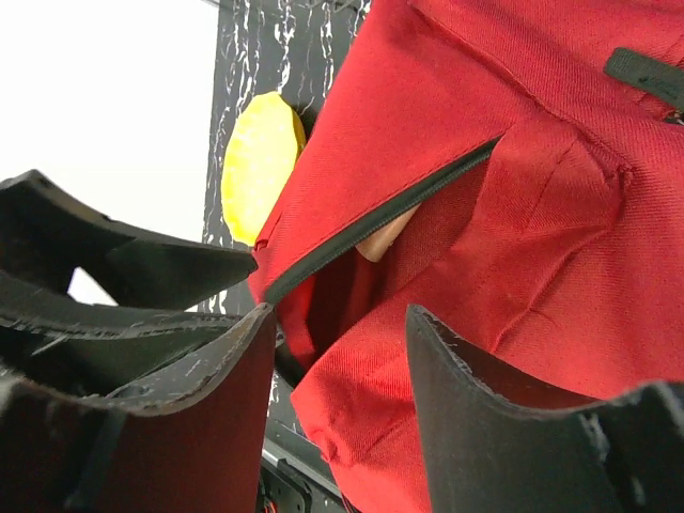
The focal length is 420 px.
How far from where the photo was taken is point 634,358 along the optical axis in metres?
0.184

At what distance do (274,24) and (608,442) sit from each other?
0.651 metres

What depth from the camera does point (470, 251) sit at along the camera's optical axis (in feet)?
0.734

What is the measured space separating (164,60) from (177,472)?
798mm

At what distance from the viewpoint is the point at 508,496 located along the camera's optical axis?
63 millimetres

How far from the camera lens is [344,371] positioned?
0.229m

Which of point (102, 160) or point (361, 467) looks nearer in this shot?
point (361, 467)

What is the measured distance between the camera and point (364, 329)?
22.9cm

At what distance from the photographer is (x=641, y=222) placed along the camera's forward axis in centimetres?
18.1

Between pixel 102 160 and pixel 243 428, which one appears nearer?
pixel 243 428

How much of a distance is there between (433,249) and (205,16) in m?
0.734

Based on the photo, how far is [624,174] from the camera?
180 millimetres

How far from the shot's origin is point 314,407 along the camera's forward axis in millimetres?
230

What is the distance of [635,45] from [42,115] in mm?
719

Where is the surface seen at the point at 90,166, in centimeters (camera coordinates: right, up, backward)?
(-39.7, 14.7, -64.3)

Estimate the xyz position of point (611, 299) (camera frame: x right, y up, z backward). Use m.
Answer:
(0.122, -0.018, -0.190)

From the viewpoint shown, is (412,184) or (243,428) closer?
(243,428)

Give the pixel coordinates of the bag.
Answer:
(353,266)
